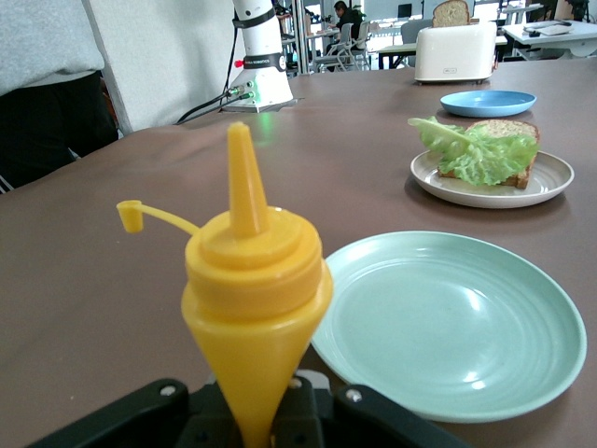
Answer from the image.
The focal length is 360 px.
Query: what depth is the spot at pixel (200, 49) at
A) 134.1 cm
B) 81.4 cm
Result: A) 134.1 cm
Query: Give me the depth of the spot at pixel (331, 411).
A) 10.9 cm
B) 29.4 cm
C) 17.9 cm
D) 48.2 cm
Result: A) 10.9 cm
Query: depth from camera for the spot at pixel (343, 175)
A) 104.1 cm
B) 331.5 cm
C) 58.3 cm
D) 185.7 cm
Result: C) 58.3 cm
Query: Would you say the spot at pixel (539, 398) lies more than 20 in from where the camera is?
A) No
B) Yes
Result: A) No
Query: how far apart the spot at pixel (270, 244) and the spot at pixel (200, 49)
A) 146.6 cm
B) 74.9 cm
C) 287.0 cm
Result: A) 146.6 cm
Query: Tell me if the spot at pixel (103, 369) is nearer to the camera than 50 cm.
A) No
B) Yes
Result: B) Yes
